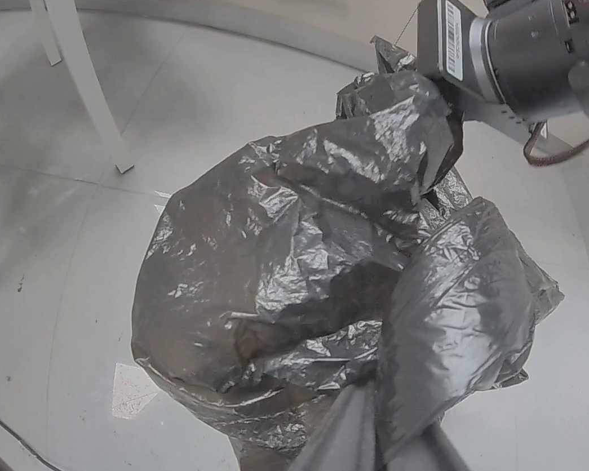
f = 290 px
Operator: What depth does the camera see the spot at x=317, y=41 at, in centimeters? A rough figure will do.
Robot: Its depth is about 63 centimeters.
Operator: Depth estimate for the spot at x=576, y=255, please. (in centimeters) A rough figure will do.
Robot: Looks like 62 centimeters.
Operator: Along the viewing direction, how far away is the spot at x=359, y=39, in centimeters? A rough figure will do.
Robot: It's about 55 centimeters away.
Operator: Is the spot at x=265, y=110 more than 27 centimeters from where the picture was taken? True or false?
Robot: True.
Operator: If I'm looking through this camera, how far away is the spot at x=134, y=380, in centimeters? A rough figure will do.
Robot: Roughly 37 centimeters.
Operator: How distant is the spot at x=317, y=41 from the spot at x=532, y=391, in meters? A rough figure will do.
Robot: About 0.96 meters.
